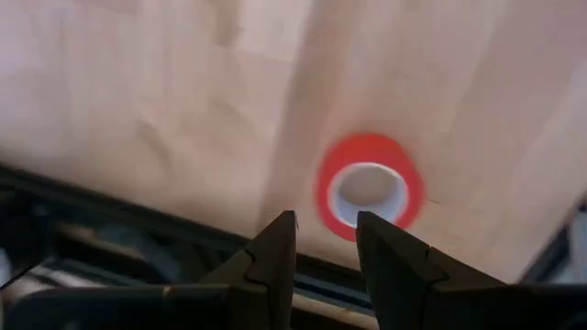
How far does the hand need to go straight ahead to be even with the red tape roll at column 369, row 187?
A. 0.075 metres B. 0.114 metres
A.
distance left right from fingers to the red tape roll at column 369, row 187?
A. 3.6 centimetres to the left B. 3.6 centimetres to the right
B.
